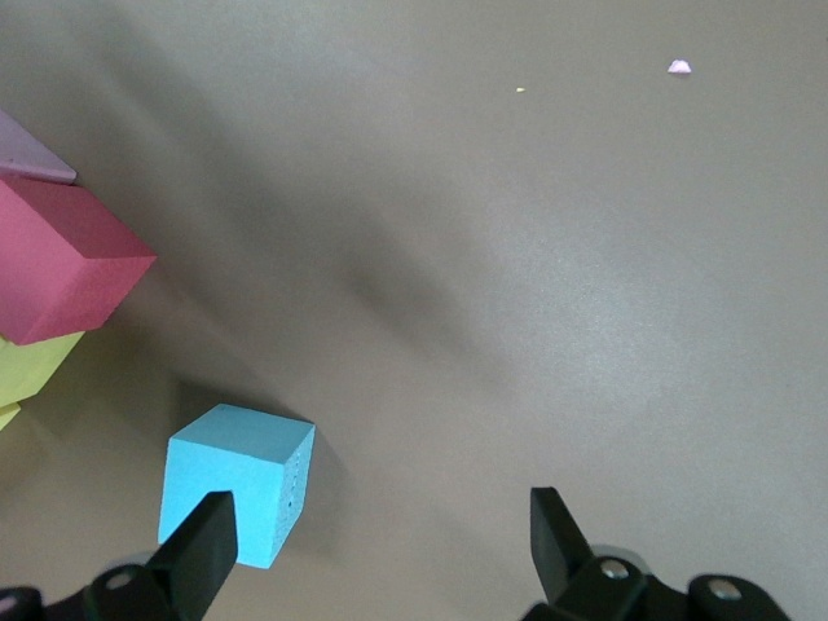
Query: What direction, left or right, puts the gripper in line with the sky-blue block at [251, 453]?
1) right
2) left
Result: 2
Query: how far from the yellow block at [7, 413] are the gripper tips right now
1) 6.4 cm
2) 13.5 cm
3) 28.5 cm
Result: 3
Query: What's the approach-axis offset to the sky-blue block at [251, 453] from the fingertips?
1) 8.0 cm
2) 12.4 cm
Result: 1
